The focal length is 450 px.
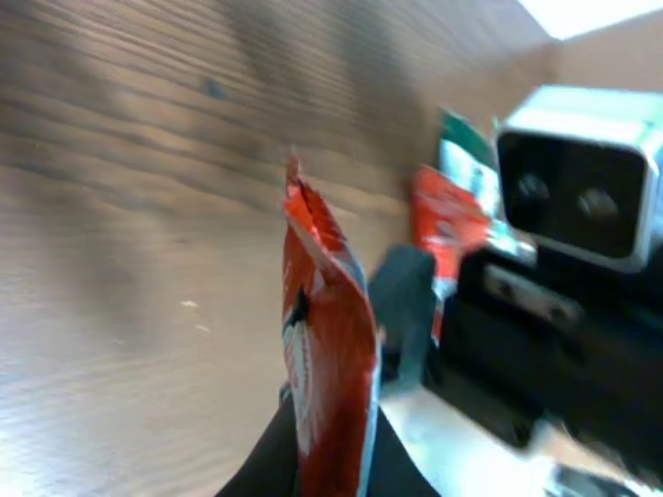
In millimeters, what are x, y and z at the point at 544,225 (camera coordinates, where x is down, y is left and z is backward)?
(-7, -64, -136)

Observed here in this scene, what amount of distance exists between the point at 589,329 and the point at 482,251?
49 mm

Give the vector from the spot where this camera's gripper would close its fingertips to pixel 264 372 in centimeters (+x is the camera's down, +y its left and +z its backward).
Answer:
(4.9, 4.3, -20.6)

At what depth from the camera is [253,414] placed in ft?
0.961

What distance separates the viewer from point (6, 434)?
0.623 ft

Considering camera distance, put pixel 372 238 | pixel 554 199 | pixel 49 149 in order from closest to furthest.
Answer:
1. pixel 554 199
2. pixel 49 149
3. pixel 372 238

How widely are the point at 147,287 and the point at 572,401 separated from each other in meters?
0.203

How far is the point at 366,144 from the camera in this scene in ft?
1.291

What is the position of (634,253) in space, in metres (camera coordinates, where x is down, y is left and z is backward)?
(0.001, -0.082, -0.121)

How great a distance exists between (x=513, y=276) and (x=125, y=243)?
0.612 feet

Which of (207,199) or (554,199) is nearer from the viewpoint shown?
(554,199)

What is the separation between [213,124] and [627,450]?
25.3cm

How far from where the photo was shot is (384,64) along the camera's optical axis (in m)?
0.416

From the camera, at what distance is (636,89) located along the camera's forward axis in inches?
30.10

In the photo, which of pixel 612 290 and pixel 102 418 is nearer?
pixel 612 290

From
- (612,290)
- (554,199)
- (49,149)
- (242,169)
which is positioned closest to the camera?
(554,199)

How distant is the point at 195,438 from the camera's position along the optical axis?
0.260 meters

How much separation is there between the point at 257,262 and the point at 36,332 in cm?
13.3

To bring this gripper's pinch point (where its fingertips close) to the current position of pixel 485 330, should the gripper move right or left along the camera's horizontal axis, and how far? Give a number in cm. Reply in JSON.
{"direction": "right", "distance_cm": 6.2}

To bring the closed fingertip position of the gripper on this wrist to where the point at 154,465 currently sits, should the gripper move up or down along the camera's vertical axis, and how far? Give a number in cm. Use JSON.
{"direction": "down", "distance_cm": 8.4}

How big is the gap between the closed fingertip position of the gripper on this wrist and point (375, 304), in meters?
0.071

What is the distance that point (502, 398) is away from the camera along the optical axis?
16.8 cm

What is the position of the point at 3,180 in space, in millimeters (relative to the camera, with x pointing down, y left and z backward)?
(-30, 142, -191)

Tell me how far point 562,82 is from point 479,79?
1.183 ft

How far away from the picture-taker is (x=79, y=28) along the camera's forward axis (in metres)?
0.215

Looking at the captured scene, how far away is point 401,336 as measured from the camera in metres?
0.180
